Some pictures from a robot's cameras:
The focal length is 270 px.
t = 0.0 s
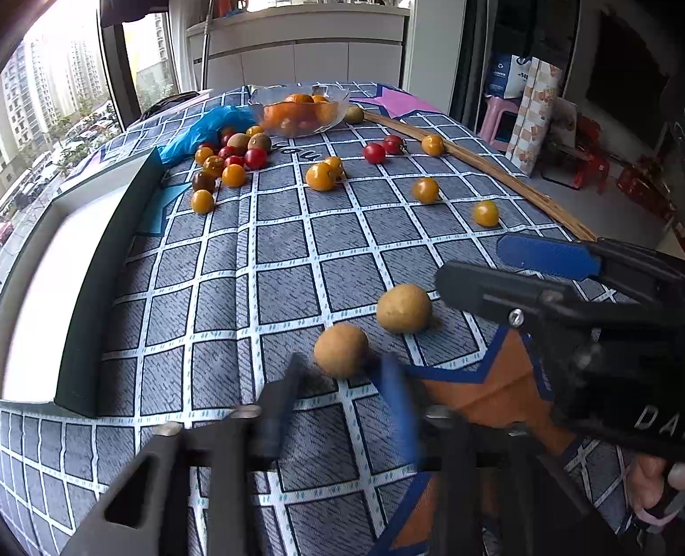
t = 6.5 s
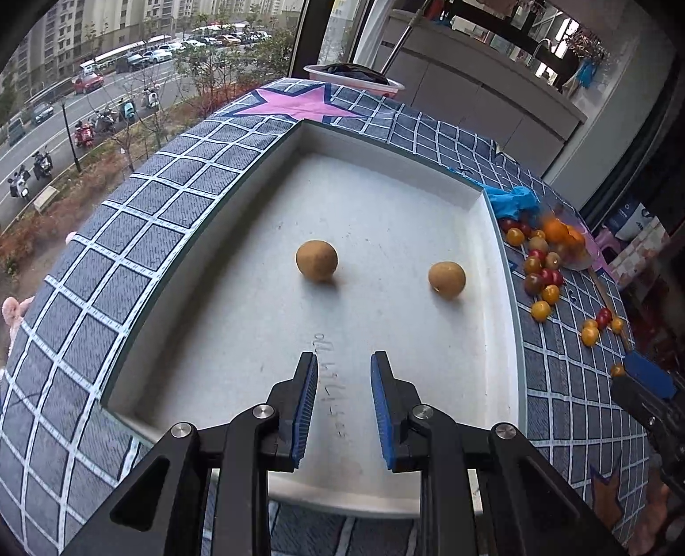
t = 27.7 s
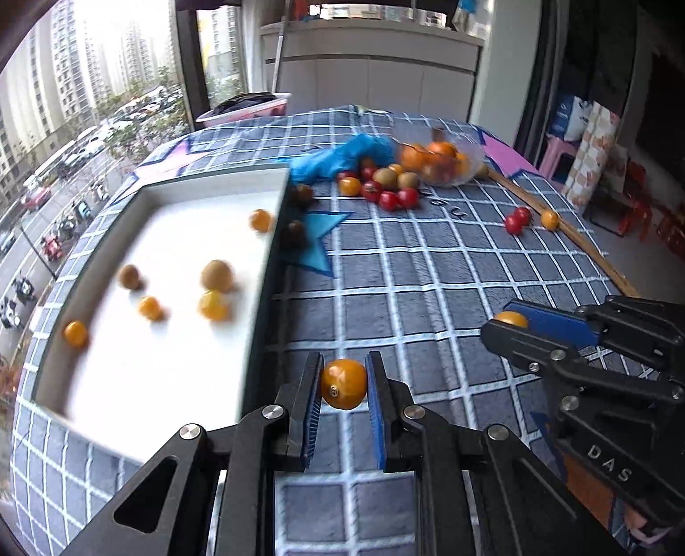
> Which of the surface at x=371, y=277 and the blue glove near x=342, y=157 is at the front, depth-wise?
surface at x=371, y=277
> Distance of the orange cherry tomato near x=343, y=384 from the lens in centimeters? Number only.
10.0
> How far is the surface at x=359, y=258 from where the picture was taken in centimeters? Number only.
22.3
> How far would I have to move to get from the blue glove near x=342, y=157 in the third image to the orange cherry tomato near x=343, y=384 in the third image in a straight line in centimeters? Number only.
25.4
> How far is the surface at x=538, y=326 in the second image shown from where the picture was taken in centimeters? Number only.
20.6
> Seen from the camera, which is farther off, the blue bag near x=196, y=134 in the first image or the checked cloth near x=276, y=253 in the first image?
blue bag
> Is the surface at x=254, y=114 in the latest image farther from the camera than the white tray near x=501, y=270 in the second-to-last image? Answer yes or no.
Yes.
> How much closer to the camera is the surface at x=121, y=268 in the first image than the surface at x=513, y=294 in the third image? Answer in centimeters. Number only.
3.6
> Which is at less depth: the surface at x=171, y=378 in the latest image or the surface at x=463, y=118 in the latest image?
surface at x=171, y=378 in the latest image
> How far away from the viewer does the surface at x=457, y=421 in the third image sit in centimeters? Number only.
13.6
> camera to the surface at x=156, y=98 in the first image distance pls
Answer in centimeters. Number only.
100.4
